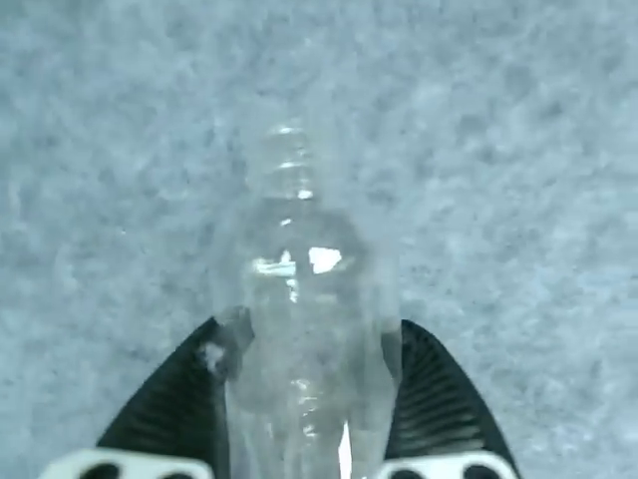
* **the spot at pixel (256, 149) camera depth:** 107 mm
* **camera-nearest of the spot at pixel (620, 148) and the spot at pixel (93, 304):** The spot at pixel (620, 148)
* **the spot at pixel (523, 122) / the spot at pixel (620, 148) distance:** 24 mm
